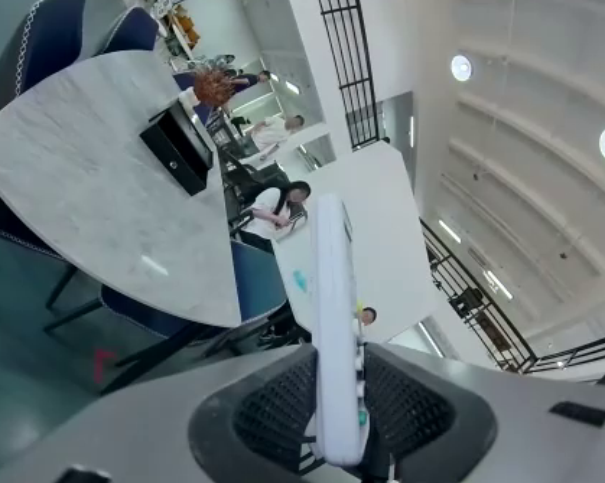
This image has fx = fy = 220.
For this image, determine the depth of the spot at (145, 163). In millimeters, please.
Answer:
I'd say 465 mm.
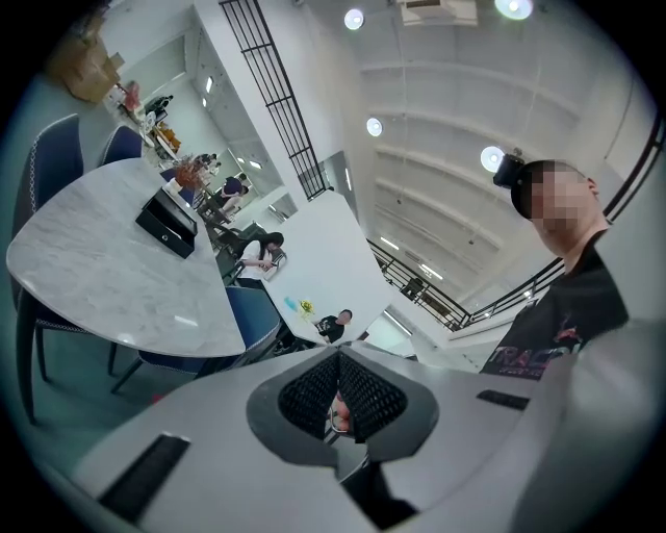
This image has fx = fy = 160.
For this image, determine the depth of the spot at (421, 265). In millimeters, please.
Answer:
I'd say 5997 mm.
